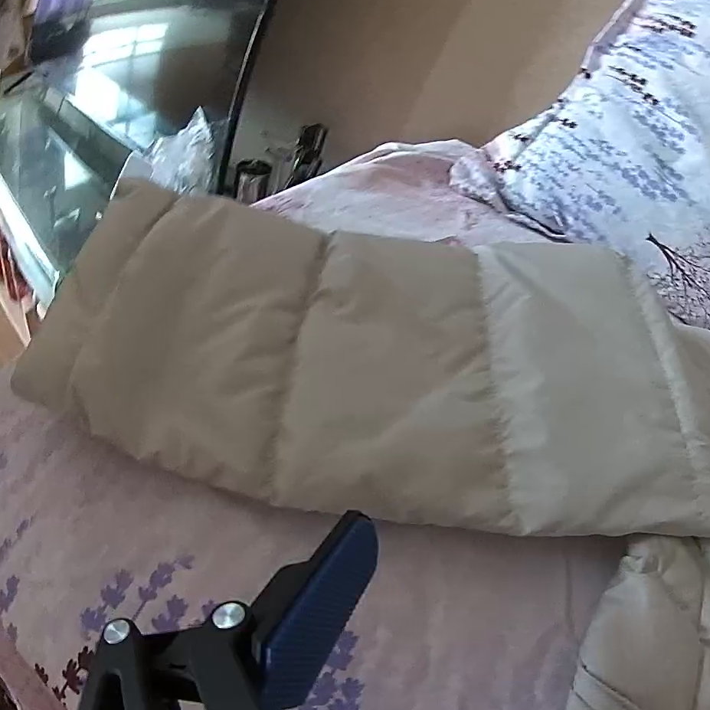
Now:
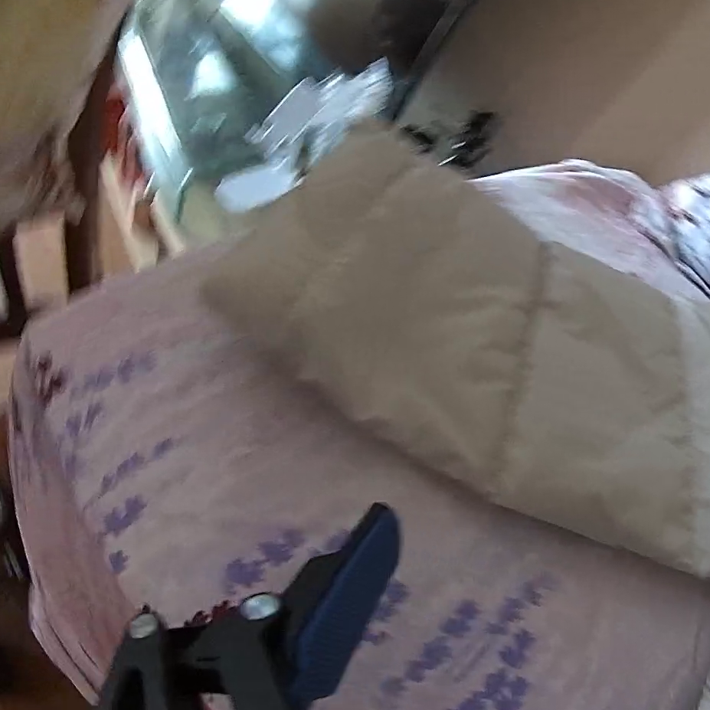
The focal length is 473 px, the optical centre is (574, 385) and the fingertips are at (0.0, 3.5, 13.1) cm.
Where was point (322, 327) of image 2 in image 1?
[91, 385]
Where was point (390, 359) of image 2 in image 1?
[156, 395]
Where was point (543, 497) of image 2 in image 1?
[317, 490]
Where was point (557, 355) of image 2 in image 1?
[328, 343]
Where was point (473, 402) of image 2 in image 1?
[232, 413]
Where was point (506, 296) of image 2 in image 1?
[265, 300]
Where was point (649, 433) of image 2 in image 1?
[439, 396]
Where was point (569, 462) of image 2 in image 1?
[338, 448]
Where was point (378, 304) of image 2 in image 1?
[140, 347]
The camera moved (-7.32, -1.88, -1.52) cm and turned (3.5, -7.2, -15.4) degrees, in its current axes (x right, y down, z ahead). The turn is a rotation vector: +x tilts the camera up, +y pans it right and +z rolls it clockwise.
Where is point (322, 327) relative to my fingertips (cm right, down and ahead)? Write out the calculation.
Match in image 1: (91, 385)
Lens distortion: too large to triangulate
Depth by eye ~ 14.8 cm
Right of the camera ~ -8.8 cm
Down from the camera ~ -2.0 cm
Offset = (right, down, depth) - fingertips = (-8.8, -2.0, 14.8) - (0.0, 3.5, 13.1) = (-8.8, -5.5, 1.7) cm
Would closing now pinch that exact spot? no
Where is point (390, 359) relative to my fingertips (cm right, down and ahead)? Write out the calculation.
Match in image 1: (156, 395)
Lens distortion: too large to triangulate
Depth by eye ~ 16.5 cm
Right of the camera ~ -6.8 cm
Down from the camera ~ -1.0 cm
Offset = (right, down, depth) - fingertips = (-6.8, -1.0, 16.5) - (0.0, 3.5, 13.1) = (-6.8, -4.5, 3.4) cm
Would closing now pinch that exact spot? no
